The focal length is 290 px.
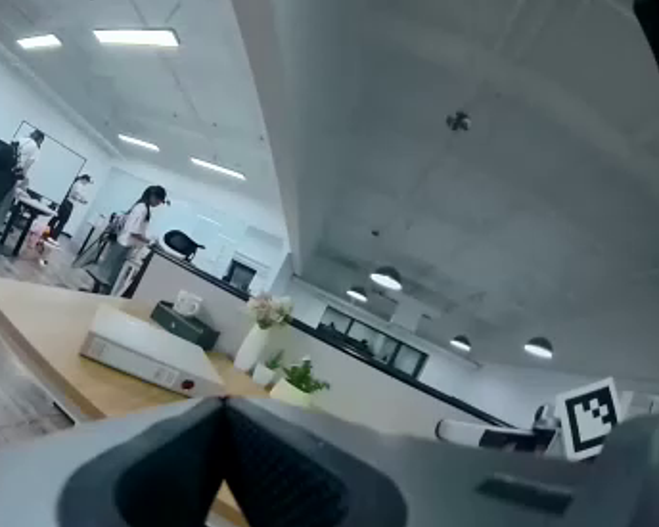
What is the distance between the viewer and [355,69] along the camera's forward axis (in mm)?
2714

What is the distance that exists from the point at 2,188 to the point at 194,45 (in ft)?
9.699

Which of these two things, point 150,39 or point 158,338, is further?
point 150,39

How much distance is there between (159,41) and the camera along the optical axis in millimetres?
1967

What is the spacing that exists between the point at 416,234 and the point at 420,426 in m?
4.317

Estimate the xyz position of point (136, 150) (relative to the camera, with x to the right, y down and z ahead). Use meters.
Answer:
(-3.749, -2.385, 4.704)

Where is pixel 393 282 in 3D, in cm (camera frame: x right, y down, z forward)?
(98.0, 28.9, 463.1)

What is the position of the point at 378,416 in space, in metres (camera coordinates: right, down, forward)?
(0.216, 0.586, 1.105)

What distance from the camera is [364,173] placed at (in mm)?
4231

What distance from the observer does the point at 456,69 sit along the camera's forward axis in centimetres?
238.0

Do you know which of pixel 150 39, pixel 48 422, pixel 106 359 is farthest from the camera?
pixel 150 39

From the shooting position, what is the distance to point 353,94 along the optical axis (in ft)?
9.949

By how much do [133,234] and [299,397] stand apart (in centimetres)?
238.8

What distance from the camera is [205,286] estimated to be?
1.115m

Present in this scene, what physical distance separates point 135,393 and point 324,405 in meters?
0.814

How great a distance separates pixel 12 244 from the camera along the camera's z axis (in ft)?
7.026

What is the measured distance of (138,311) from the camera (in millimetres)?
921

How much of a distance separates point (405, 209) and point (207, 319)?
4.086 meters

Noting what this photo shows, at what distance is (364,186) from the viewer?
4491mm

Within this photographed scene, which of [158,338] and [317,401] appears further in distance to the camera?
[317,401]

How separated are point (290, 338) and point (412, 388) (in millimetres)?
519

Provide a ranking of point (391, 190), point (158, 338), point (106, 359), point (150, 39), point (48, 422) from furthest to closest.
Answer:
point (391, 190), point (150, 39), point (48, 422), point (158, 338), point (106, 359)
